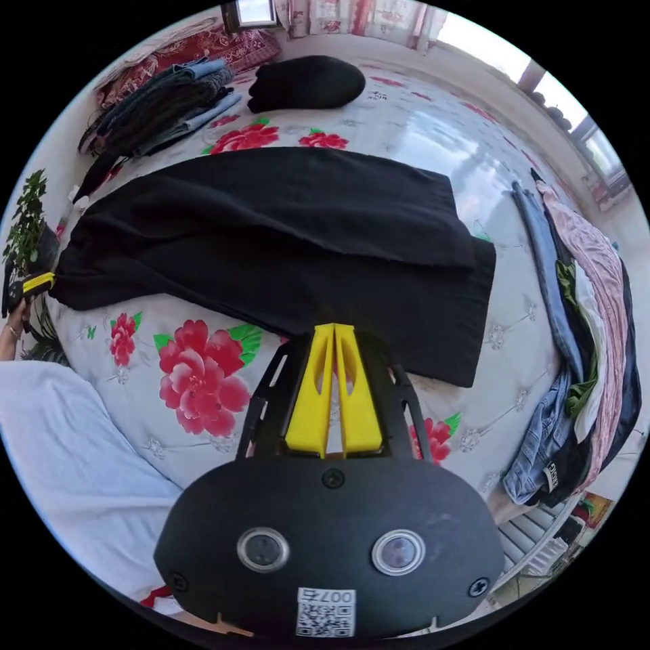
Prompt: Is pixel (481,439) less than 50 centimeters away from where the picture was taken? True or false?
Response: True.

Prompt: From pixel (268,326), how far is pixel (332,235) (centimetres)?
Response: 14.2 centimeters.

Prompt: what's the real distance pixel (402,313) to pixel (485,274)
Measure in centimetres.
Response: 17.2 centimeters.

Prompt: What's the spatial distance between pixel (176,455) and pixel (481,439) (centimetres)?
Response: 45.6 centimeters.

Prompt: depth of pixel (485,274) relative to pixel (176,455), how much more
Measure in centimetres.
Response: 3.2 centimeters.

